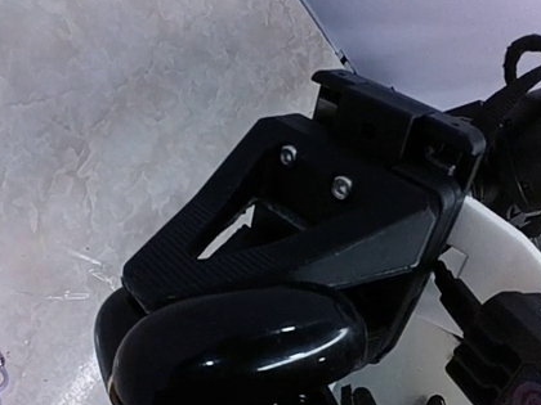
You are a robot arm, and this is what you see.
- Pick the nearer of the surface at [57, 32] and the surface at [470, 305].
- the surface at [470, 305]
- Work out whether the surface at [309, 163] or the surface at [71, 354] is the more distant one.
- the surface at [71, 354]
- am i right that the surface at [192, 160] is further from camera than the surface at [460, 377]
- yes
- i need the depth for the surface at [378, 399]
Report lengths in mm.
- roughly 515 mm
